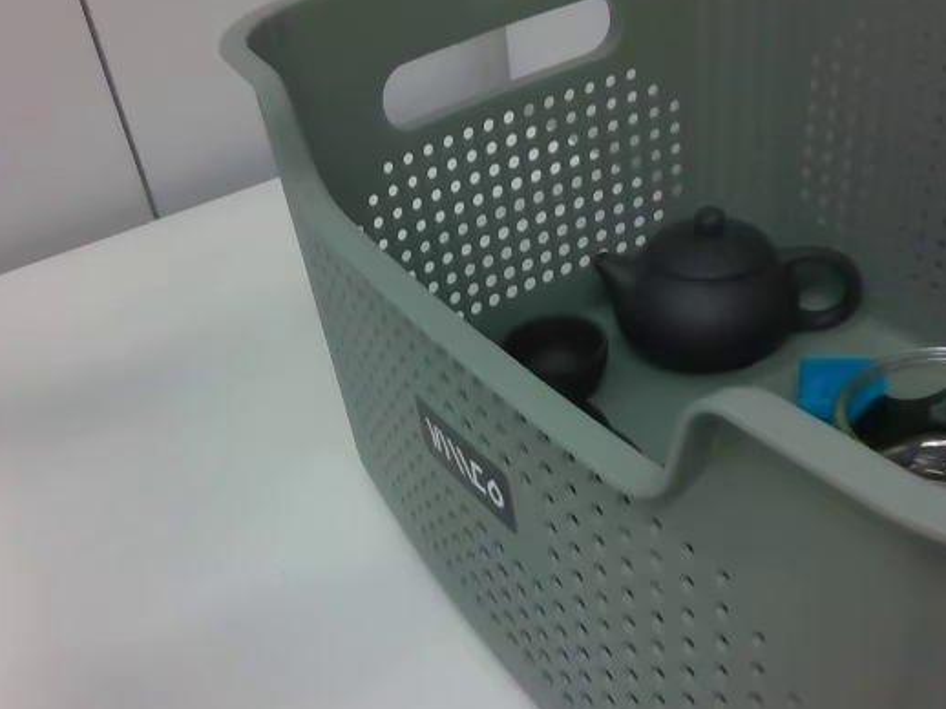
Is the measured width of the dark teapot above 20 centimetres? Write 1 for yes and 0 for no.
=> 0
To reach the storage bin at (740,605), which is stationary, would the dark teapot move closer to the camera or farther from the camera?
=> closer
With the storage bin at (740,605) as the reference, is the dark teapot down or up on screen?
=> up
Does the storage bin at (740,605) have to move left or right to be centred horizontally in the picture?
=> left
Should the dark teapot be moved right or left so that it lands in the horizontal middle of the photo?
=> left
